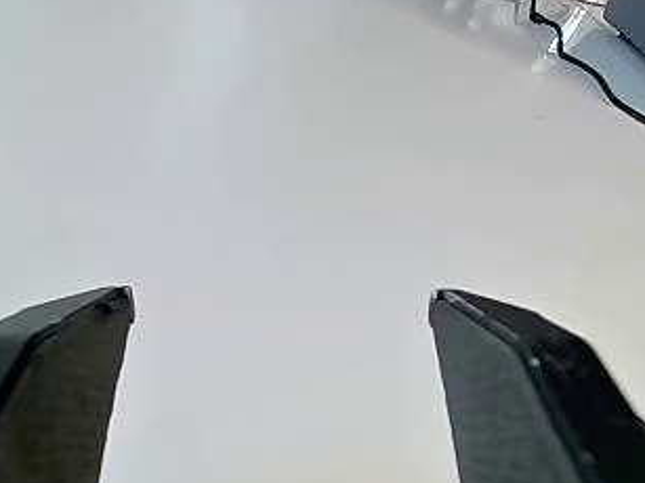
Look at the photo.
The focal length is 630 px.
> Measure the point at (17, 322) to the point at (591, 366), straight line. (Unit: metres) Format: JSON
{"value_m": 0.066}
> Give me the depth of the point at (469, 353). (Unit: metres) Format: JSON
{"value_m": 0.083}
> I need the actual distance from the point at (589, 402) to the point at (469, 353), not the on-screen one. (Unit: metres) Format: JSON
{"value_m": 0.021}
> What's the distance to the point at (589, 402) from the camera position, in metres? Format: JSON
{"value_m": 0.063}
